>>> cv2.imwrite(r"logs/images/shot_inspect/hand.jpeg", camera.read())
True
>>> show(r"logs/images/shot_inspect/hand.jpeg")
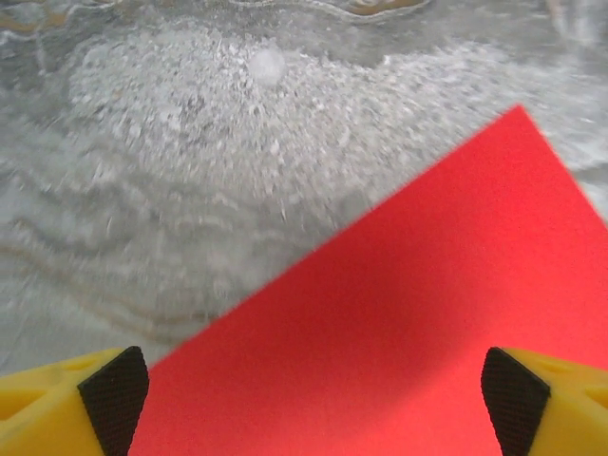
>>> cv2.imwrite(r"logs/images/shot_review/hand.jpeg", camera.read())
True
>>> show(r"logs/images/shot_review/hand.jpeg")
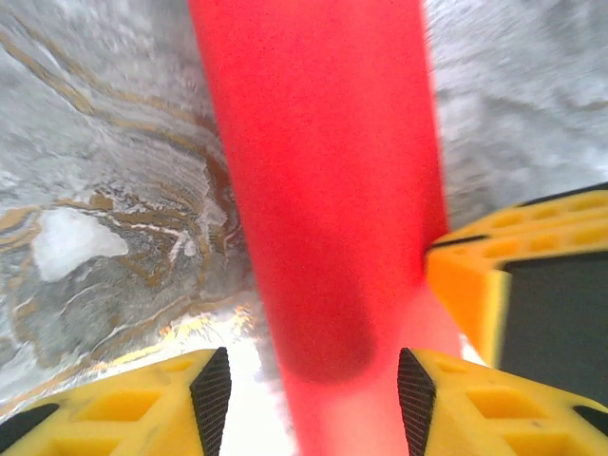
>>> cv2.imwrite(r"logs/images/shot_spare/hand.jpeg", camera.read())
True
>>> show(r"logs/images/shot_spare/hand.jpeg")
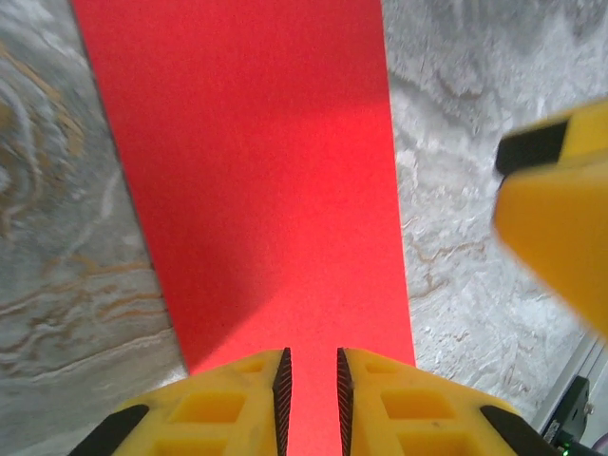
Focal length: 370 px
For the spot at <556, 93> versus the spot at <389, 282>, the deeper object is the spot at <556, 93>.
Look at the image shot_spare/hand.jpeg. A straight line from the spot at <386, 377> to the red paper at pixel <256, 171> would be 2.5 in long.
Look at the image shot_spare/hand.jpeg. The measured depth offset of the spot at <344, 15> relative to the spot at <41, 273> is 1.7 in.
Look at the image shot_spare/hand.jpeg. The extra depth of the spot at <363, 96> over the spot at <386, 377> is 2.2 in.
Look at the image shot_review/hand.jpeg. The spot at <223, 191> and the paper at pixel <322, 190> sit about 1.2 in from each other.
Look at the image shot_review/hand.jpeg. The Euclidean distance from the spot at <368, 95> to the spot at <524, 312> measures 3.1 in.
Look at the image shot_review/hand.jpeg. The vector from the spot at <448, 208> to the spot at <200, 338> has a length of 4.0 in.
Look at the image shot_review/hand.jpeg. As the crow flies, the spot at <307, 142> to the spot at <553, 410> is 3.4 in.
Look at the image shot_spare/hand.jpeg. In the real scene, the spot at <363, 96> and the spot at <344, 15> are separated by 1.0 in, point to point.
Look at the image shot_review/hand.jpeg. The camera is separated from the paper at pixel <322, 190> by 4.6 in.
